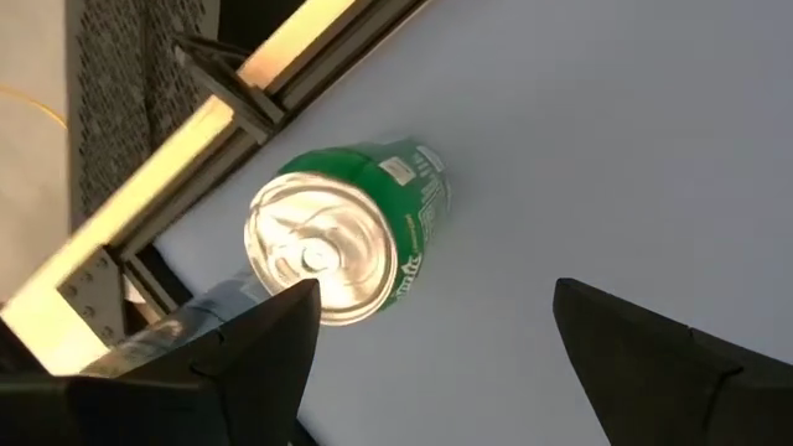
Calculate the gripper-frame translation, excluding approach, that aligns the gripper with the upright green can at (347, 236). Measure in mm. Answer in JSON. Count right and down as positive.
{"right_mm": -27, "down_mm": -10}

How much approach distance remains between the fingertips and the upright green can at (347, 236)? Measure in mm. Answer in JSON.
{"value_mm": 20}

